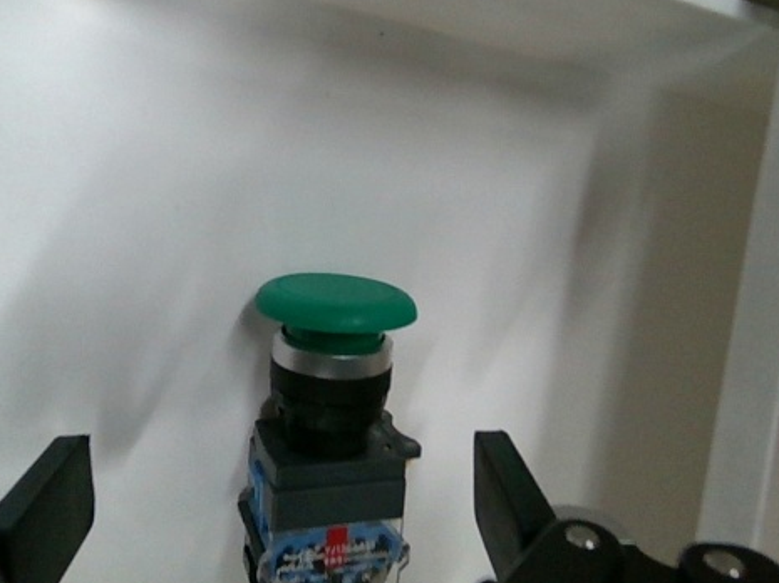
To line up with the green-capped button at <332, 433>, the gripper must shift right.
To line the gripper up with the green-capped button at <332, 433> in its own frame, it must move 0.006 m up.
